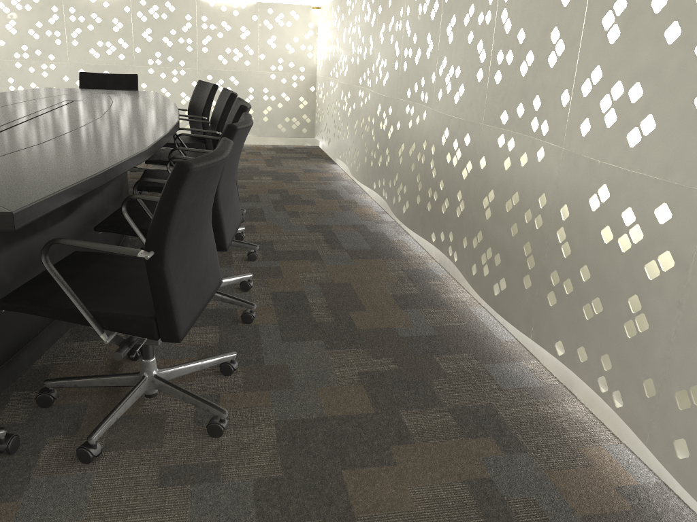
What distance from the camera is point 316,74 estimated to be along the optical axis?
6.23m

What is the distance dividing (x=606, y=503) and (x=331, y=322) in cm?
118

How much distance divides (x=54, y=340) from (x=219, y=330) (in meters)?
0.56

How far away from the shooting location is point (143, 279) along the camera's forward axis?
5.42 feet

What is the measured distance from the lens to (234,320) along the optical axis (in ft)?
7.63

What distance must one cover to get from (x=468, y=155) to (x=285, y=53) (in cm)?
411

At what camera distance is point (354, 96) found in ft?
15.0

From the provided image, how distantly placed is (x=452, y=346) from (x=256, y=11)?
4.79m

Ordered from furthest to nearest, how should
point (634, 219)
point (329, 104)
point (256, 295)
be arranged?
point (329, 104)
point (256, 295)
point (634, 219)

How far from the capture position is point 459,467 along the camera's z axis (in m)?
1.56

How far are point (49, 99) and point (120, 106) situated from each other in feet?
1.59

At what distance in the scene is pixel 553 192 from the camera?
6.25ft

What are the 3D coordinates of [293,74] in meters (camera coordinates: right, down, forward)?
(-0.56, -1.92, 6.21)

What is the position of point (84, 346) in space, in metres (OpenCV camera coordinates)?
(-0.91, 0.29, 2.07)

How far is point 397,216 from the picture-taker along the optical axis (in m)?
3.49

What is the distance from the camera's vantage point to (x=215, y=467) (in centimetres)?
151

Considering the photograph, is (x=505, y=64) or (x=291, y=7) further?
(x=291, y=7)

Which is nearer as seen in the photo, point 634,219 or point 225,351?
point 634,219

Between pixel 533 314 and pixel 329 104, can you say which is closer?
pixel 533 314

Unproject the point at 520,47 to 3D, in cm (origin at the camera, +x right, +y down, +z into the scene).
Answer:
(60, -74, 210)

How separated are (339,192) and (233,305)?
2.20m

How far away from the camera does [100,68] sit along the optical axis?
19.0ft

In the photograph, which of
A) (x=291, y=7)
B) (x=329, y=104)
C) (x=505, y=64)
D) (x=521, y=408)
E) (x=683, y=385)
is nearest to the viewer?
(x=683, y=385)
